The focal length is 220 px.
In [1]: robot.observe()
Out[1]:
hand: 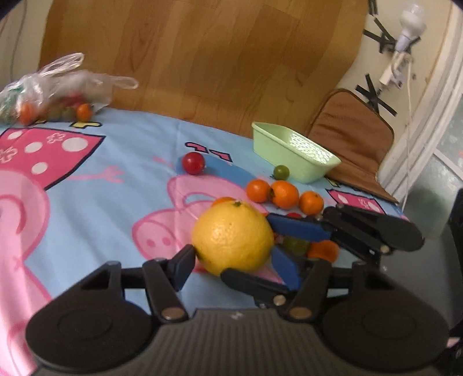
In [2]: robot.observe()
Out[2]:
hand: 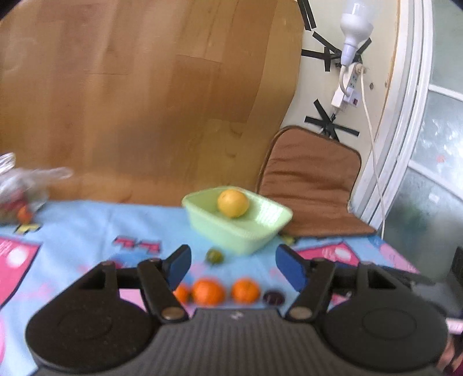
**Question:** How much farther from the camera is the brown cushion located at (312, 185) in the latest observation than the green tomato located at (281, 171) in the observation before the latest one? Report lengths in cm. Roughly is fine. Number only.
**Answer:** 26

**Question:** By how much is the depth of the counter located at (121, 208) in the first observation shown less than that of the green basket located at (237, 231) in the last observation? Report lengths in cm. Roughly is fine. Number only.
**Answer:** 13

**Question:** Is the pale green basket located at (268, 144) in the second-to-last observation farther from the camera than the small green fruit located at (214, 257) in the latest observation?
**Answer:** yes

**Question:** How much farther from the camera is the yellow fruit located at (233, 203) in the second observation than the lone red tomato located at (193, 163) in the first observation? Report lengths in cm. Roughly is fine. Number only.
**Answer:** 17

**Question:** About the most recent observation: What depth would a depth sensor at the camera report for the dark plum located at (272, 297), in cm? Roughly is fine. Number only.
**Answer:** 26

